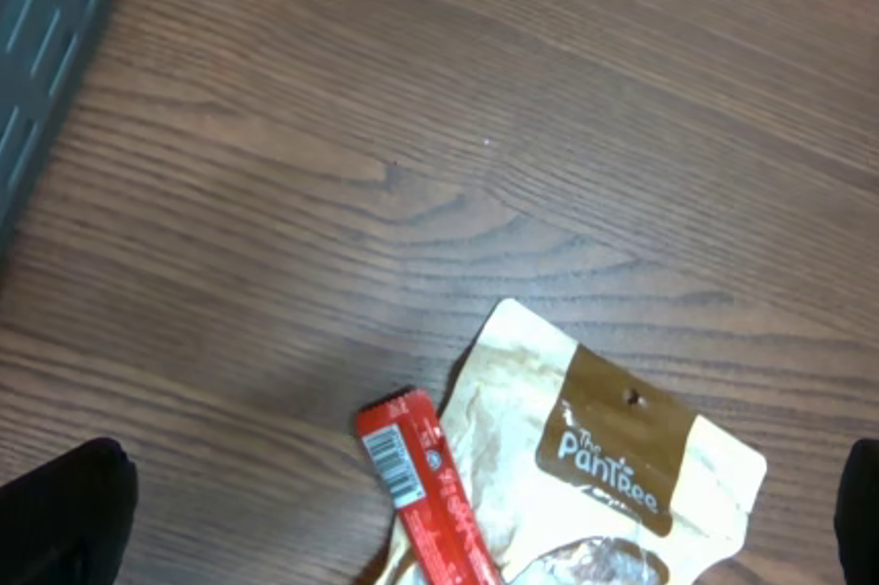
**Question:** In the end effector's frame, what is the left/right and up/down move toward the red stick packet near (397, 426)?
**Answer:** You'd move 0.033 meters to the left and 0.122 meters down.

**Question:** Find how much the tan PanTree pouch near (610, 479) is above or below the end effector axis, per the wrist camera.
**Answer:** Nudge it 0.145 meters down.

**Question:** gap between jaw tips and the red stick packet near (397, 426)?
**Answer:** Close to 0.196 meters.

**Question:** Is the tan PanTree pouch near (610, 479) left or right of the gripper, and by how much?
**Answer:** Looks like 0.058 meters to the right.

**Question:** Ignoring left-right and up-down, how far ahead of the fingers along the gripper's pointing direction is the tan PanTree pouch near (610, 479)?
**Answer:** Roughly 0.141 meters ahead of the tips.

